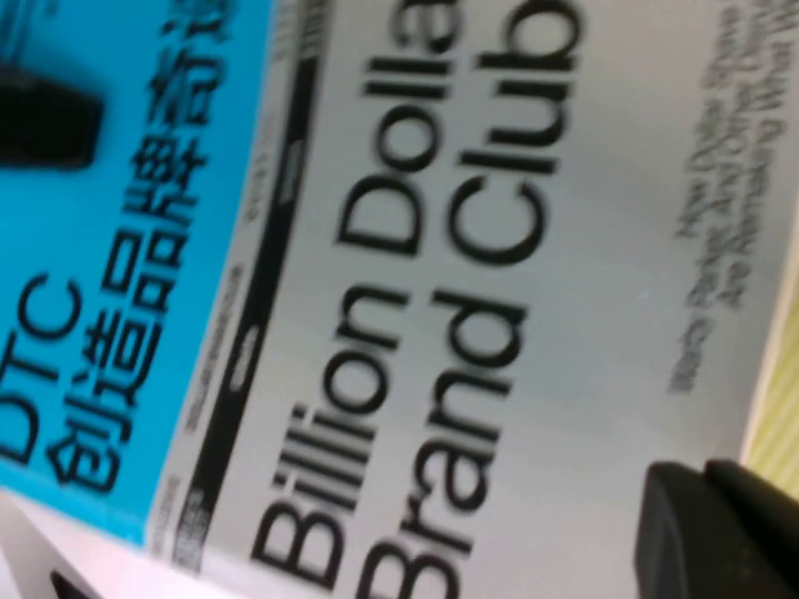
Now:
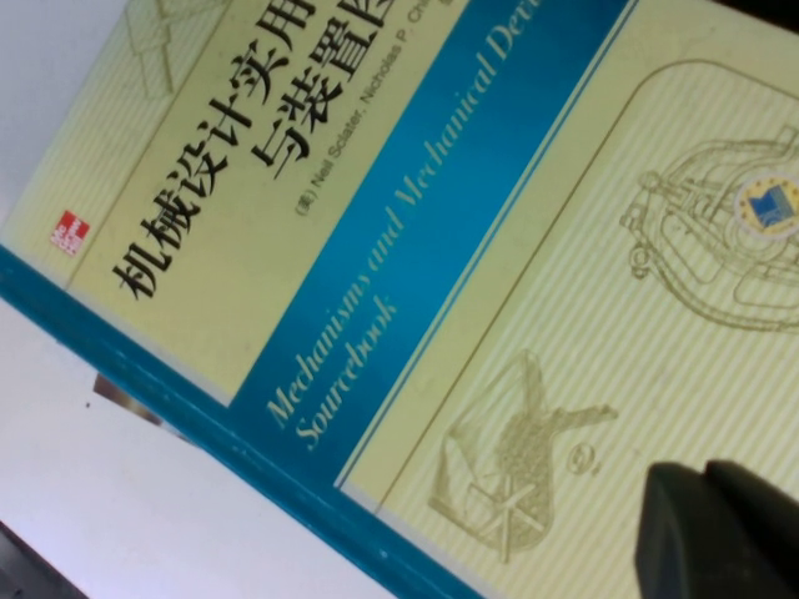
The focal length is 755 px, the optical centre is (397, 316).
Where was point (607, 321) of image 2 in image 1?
hidden
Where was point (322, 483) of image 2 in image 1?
out of view
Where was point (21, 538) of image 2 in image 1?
out of view
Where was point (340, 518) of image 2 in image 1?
out of view
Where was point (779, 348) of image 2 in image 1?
out of view
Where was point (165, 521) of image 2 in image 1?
out of view
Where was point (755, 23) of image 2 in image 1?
out of view
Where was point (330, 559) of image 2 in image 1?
out of view
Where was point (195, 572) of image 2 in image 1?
out of view
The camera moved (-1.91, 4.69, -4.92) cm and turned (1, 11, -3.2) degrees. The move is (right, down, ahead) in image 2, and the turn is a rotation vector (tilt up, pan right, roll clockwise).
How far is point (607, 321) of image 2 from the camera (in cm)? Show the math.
In image 1: hidden, so can't triangulate
Estimated depth ~ 21.2 cm
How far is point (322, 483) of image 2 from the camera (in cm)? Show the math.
In image 1: out of view, so can't triangulate
Estimated depth ~ 23.1 cm
